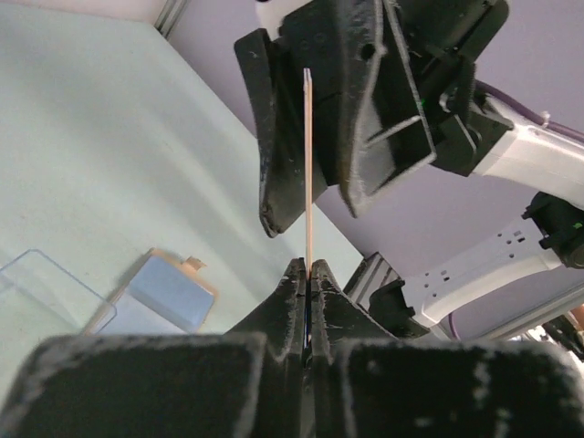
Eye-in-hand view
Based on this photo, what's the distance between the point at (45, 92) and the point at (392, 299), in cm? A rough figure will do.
~57 cm
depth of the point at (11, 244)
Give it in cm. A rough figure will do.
I'd estimate 41 cm.
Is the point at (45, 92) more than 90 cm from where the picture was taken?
No
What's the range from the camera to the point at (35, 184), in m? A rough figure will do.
Estimated at 0.47 m.
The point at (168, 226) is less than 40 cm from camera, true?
No
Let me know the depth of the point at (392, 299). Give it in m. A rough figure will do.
About 0.56 m from the camera.
